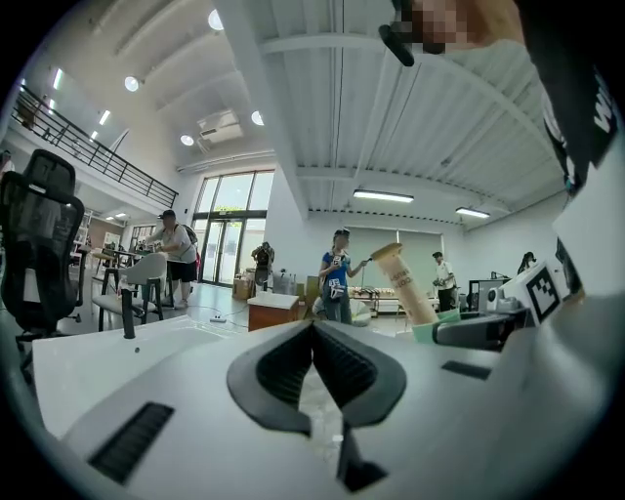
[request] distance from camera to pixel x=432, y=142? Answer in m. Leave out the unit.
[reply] 1.415
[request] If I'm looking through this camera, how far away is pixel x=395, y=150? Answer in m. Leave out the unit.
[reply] 1.750
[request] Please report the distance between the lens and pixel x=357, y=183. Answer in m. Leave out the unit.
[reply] 2.708
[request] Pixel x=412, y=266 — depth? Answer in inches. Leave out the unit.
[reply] 156.9
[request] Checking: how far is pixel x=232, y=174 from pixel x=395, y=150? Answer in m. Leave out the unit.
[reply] 5.707
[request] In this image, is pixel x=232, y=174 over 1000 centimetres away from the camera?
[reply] No
